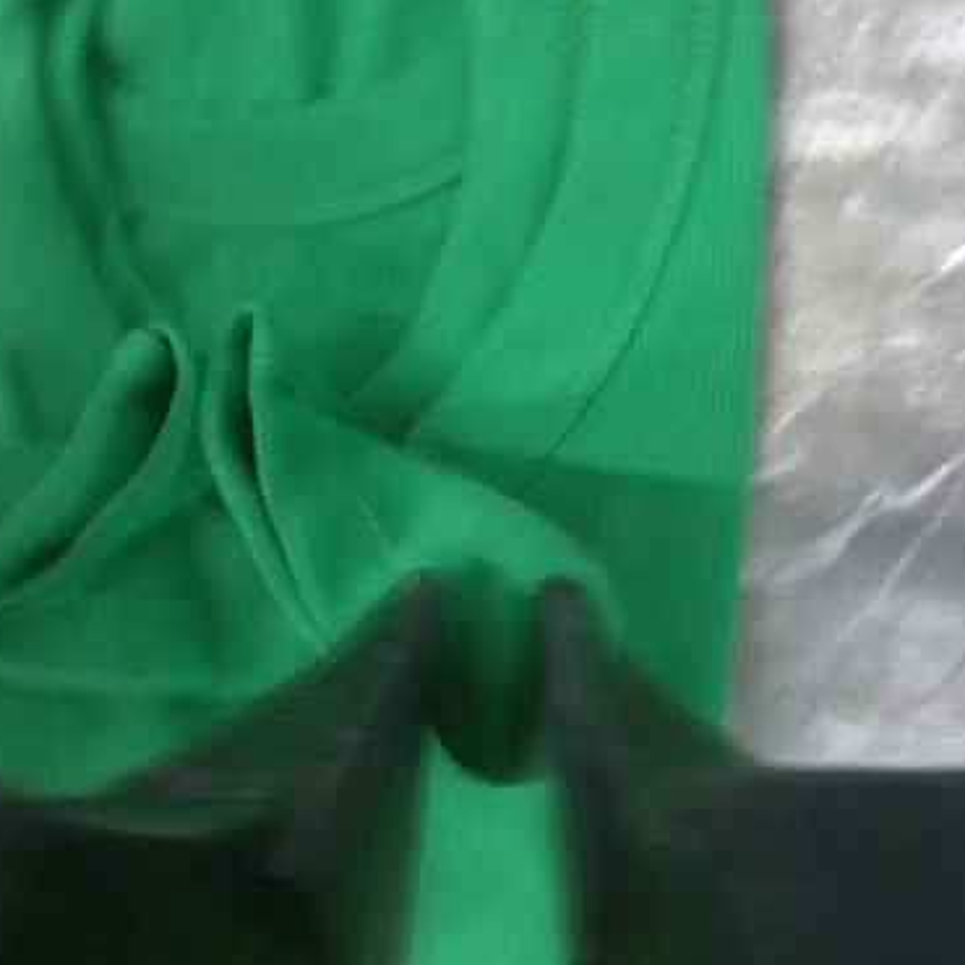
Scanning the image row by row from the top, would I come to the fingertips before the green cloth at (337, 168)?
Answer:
no
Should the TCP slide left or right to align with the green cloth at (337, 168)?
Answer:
left
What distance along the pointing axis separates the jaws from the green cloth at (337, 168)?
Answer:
0.092 meters
